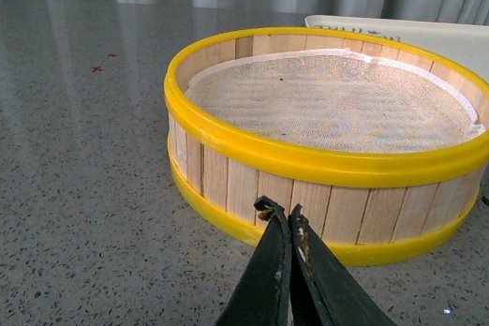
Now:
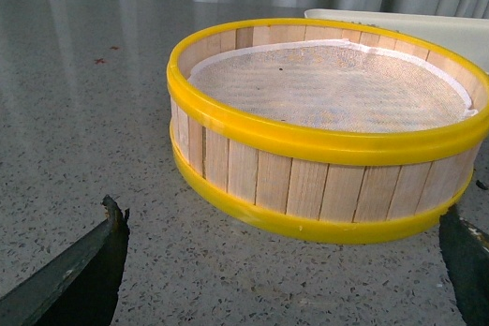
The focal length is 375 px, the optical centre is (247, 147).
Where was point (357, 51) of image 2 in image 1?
[359, 60]
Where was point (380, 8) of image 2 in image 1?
[382, 14]
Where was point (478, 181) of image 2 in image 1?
[484, 197]
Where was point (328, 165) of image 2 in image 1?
[331, 186]
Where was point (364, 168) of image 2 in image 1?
[369, 190]
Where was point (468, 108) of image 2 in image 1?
[474, 122]
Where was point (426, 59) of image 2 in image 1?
[430, 70]
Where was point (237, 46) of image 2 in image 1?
[237, 56]
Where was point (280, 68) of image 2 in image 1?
[281, 79]
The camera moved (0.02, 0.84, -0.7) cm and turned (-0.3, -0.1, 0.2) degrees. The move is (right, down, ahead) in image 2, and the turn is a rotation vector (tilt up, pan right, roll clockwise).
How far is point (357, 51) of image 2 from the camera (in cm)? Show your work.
Same point in image 1: (359, 60)
Lens distortion: small
Without the rotation = (359, 60) rotated by (0.3, 0.1, -0.2) degrees = (360, 57)
Shift in y = 57 - 51 = 6 px, too small to triangulate
Estimated depth ≈ 35.2 cm
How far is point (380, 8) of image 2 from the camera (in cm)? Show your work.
Same point in image 1: (382, 14)
Lens distortion: small
Without the rotation = (382, 14) rotated by (0.3, 0.1, -0.2) degrees = (383, 11)
Shift in x = 383 - 380 = 3 px, too small to triangulate
Estimated depth ≈ 73.4 cm
